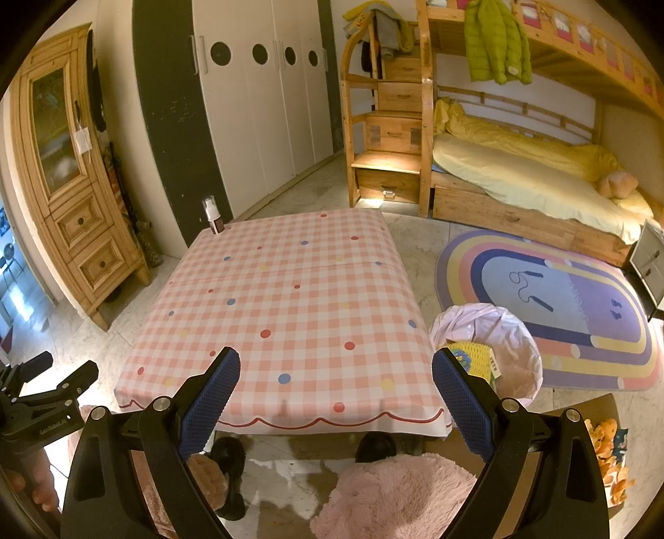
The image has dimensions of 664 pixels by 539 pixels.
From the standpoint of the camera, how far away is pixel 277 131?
159.8 centimetres

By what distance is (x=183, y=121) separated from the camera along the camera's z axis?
914mm

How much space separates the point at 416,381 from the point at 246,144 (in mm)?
1622

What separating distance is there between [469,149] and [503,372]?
4.482 feet

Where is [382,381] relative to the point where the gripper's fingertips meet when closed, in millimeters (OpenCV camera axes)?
(52, 75, 140)

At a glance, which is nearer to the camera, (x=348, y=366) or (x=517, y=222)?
(x=348, y=366)

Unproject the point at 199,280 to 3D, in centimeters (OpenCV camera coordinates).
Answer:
(-26.3, -0.4, 44.6)

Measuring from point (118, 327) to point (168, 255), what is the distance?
0.583 meters

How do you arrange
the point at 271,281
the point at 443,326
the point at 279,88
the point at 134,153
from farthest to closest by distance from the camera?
the point at 279,88, the point at 134,153, the point at 443,326, the point at 271,281

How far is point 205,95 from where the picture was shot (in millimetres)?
953

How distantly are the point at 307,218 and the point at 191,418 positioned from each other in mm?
553

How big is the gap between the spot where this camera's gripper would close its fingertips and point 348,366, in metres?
0.172

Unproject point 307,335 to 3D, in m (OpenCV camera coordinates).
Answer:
(-0.036, 0.070, 0.330)

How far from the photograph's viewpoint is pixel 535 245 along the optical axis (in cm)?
113.0

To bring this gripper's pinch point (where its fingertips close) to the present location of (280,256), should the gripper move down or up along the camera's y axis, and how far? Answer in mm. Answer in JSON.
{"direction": "up", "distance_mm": 84}

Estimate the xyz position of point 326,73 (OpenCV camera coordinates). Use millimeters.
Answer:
(-85, -2051, 1887)

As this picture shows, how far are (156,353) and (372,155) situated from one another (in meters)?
1.611

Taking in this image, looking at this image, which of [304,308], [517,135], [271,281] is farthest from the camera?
[517,135]

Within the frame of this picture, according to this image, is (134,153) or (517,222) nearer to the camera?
(134,153)

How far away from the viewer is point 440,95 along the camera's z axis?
73.99 inches

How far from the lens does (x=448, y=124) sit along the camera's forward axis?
63.55 inches

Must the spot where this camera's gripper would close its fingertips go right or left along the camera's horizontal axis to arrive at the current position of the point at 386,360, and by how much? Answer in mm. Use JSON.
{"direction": "right", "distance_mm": 60}

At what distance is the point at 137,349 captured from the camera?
32.5 centimetres

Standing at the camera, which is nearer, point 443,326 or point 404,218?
point 443,326

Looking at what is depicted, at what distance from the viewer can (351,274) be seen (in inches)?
16.40

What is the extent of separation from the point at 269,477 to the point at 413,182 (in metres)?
1.585

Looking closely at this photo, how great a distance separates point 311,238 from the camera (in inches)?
20.19
